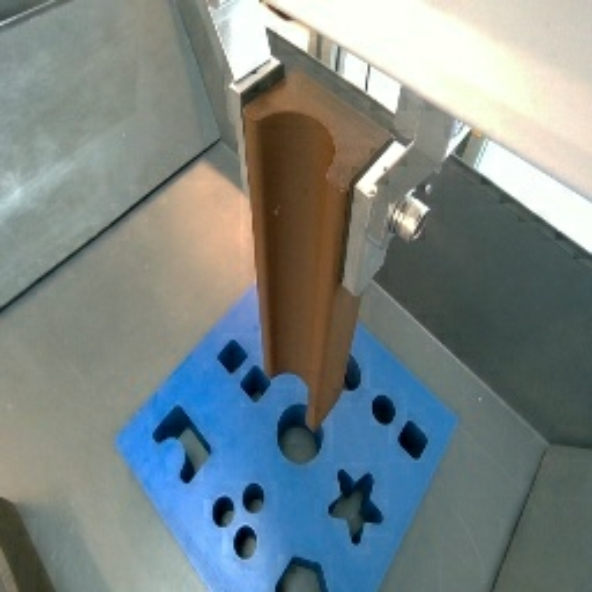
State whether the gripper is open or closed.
Closed on a brown object
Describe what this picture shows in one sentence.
A gripper holds a long brown piece with a rounded groove above a blue board with variously shaped holes, inside a grey metal-looking bin.
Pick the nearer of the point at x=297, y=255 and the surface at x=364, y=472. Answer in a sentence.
Between the point at x=297, y=255 and the surface at x=364, y=472, the one more in the foreground is the point at x=297, y=255.
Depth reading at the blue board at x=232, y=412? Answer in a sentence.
The range from the camera to the blue board at x=232, y=412 is 33.8 cm.
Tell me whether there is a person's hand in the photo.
No, there is no hand in view.
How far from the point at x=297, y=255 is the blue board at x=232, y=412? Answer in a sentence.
The distance of the blue board at x=232, y=412 from the point at x=297, y=255 is about 21.2 cm.
